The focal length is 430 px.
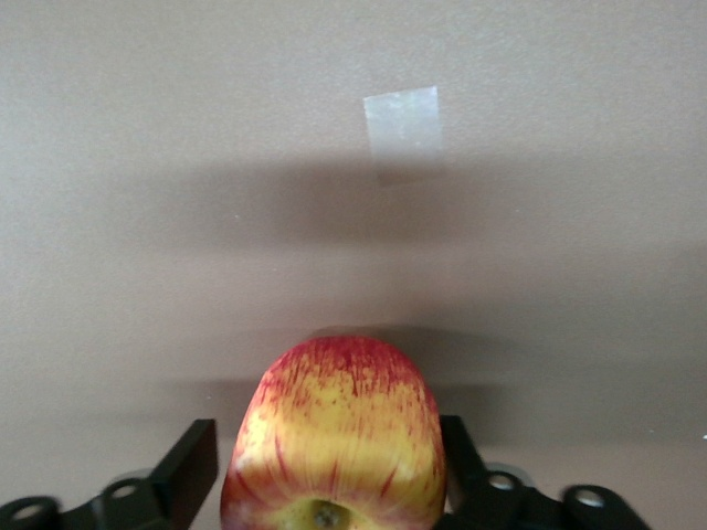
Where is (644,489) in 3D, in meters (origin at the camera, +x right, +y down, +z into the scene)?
(0.117, 0.090, 0.173)

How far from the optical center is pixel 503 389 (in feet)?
0.542

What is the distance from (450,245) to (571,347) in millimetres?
61

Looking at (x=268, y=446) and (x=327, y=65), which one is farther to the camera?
(x=327, y=65)

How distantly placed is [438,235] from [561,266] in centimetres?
4.5

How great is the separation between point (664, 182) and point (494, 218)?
2.21 inches

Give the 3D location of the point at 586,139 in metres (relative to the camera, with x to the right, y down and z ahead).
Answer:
(0.075, -0.042, 0.138)

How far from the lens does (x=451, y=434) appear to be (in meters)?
0.137

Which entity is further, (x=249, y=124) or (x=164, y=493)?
(x=249, y=124)

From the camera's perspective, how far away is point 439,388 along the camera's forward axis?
167mm

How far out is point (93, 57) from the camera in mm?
141

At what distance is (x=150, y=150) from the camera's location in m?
0.148

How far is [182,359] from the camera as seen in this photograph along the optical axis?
17.0 centimetres

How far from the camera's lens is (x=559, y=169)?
141mm

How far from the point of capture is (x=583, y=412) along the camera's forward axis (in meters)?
0.165

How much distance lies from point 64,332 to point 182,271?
58 millimetres

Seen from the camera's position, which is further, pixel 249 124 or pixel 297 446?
pixel 249 124

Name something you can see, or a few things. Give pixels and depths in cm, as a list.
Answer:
- apple (335,440): 11.2 cm
